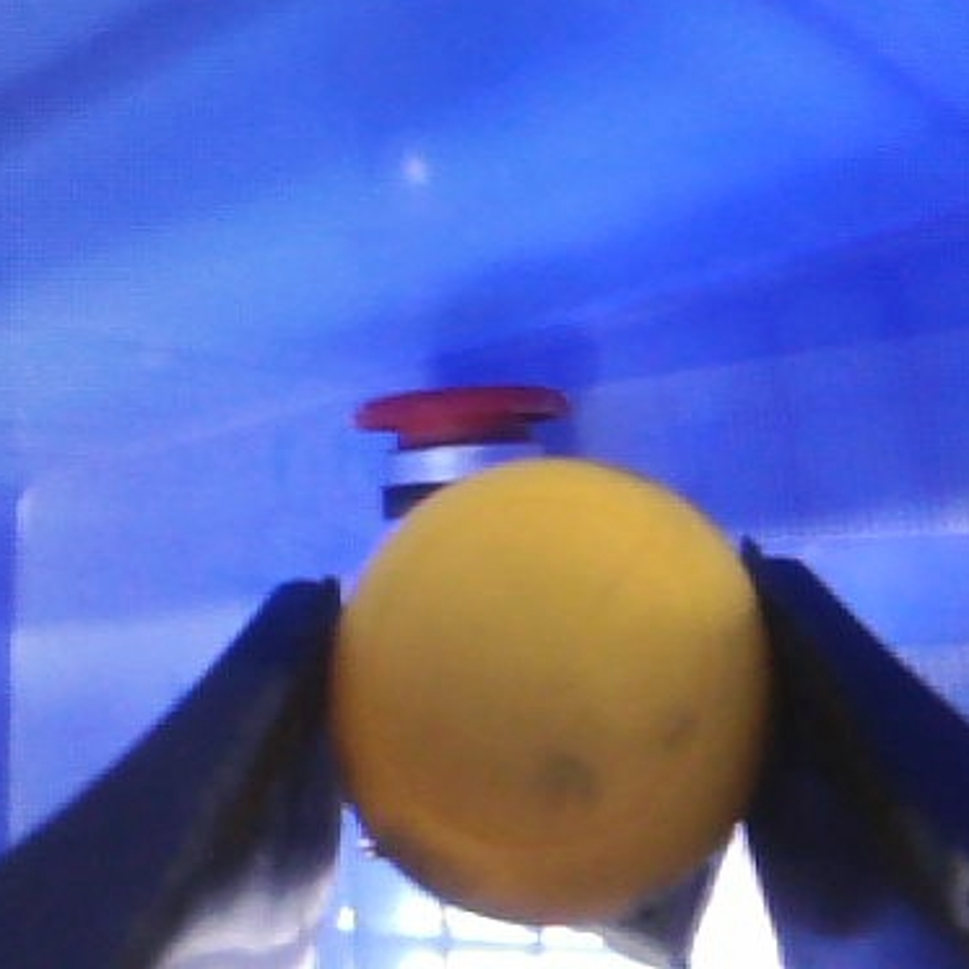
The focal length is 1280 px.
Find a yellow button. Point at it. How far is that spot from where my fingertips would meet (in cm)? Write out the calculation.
Where the fingertips would meet: pixel (550, 666), depth ≈ 11.7 cm
Yellow button: pixel (552, 697), depth ≈ 10.1 cm
Forward = object depth - fingertip depth = 10.1 - 11.7 = -1.6 cm
Right of the fingertips ≈ 0.0 cm
Down from the fingertips ≈ -0.2 cm
Distance = √(forward² + right² + down²) = √((-1.6)² + 0.0² + (-0.2)²) = 1.6 cm
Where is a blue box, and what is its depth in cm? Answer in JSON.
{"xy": [863, 63], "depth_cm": 14.2}
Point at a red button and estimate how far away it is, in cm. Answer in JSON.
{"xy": [461, 416], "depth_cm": 21.2}
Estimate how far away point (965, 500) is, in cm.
19.3
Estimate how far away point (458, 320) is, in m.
0.228
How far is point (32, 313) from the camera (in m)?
0.204
